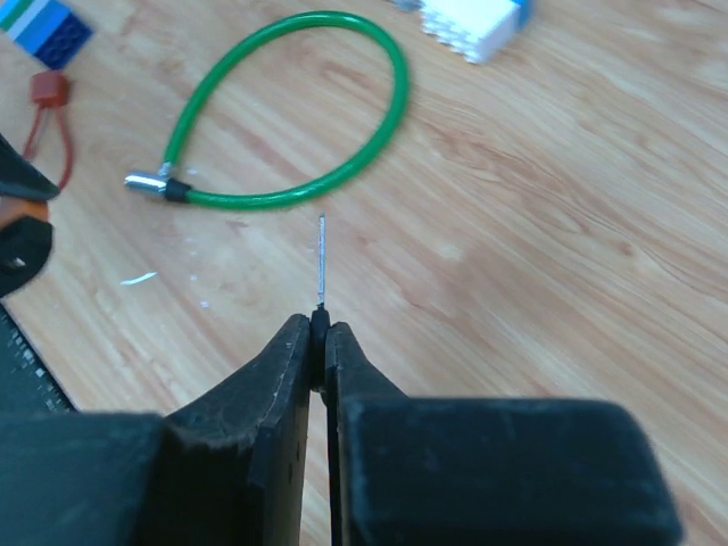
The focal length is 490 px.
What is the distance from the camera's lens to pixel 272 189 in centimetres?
41.0

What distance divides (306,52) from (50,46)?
0.28m

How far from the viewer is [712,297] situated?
0.32m

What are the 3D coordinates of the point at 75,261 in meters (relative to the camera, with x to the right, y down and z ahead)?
(-0.266, -0.011, 0.435)

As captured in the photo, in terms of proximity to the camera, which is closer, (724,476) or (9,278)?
(9,278)

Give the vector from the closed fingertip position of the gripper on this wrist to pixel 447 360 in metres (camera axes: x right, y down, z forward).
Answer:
(0.071, 0.043, 0.194)

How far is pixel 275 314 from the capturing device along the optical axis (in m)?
0.38

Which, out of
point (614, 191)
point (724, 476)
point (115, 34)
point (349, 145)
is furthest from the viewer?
point (115, 34)

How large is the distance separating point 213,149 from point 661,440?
404 millimetres

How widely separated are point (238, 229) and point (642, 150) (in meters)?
0.31

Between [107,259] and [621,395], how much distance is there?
0.42 m

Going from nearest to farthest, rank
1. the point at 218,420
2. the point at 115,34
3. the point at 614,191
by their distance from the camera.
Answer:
the point at 218,420 < the point at 614,191 < the point at 115,34

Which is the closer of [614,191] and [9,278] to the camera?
[9,278]

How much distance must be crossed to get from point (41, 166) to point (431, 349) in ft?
1.41

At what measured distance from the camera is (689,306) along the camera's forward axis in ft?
1.05

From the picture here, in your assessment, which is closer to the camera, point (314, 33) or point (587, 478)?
point (587, 478)

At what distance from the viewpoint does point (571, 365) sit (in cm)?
32.6

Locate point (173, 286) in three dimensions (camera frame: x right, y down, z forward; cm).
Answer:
(-16.2, 1.1, 40.6)

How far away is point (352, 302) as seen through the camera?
36.9cm

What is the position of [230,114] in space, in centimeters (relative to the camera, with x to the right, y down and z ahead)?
(-12.3, -14.6, 44.2)

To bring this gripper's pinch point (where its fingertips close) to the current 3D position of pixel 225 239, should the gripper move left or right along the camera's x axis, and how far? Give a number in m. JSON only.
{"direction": "left", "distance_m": 0.103}

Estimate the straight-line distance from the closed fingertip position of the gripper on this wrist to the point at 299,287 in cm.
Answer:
23.5

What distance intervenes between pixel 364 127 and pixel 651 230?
0.23 m

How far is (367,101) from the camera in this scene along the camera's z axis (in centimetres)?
41.4

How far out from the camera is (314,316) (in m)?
0.14

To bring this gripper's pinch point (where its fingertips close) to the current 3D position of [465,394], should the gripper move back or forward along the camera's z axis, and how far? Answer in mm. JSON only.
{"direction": "forward", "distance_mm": 186}

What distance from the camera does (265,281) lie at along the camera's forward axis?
1.274 ft
